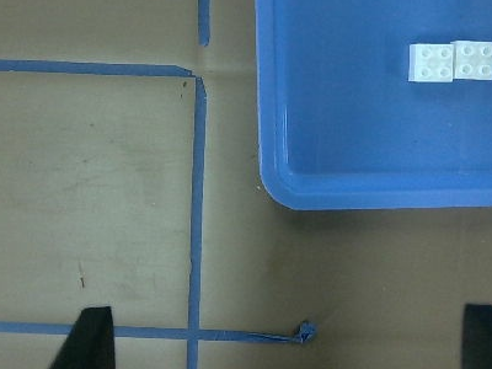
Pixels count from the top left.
Please check if the block at [431, 58]'s width goes beyond 18 millimeters.
A: No B: Yes
Answer:
B
Depth reading at the block at [431, 58]?
A: 310 millimeters B: 479 millimeters C: 200 millimeters
Answer:
B
